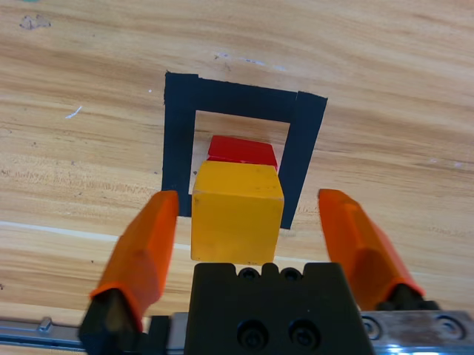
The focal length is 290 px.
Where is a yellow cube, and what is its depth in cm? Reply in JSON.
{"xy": [238, 197], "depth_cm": 12.3}
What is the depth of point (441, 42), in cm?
17.0
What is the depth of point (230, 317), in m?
0.067
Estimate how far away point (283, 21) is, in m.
0.165
